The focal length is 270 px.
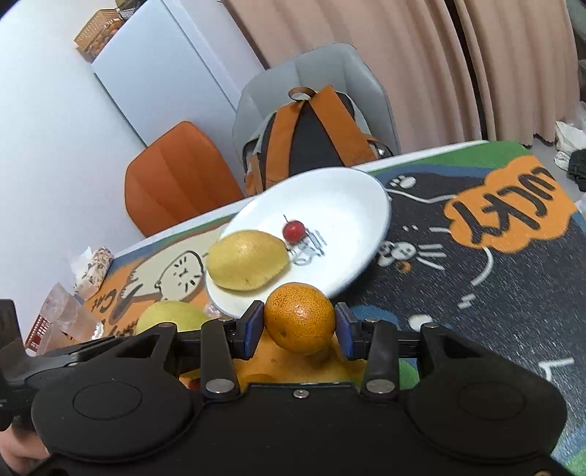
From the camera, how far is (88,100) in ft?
2.65

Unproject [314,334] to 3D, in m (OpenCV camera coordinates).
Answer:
(0.007, 0.044, 0.126)

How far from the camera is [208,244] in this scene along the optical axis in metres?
0.42

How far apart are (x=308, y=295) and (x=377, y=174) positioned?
0.854 ft

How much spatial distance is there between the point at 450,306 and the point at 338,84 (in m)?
0.62

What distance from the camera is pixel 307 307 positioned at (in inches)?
5.09

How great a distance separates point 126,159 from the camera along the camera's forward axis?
1010 mm

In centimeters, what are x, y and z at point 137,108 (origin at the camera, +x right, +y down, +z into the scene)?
(-72.3, -58.7, 94.2)

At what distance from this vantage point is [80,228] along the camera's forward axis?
30.41 inches

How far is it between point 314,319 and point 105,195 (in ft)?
3.73

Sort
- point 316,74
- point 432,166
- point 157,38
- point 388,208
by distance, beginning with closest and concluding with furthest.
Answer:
point 388,208
point 432,166
point 316,74
point 157,38

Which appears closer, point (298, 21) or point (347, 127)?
point (347, 127)

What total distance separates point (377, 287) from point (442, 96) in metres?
1.37

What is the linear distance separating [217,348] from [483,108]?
1614 mm

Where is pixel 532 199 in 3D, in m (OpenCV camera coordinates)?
(0.233, -0.042, 0.198)

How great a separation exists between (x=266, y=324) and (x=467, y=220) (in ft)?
0.69

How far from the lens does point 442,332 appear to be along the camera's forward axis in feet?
0.27

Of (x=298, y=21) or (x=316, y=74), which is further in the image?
(x=298, y=21)

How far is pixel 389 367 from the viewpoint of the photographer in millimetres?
66

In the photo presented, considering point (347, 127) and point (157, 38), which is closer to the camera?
point (347, 127)

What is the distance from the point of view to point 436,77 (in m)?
1.07

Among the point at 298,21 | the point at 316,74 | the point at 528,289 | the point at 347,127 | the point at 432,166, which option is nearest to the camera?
the point at 528,289

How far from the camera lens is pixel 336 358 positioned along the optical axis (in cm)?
19.5
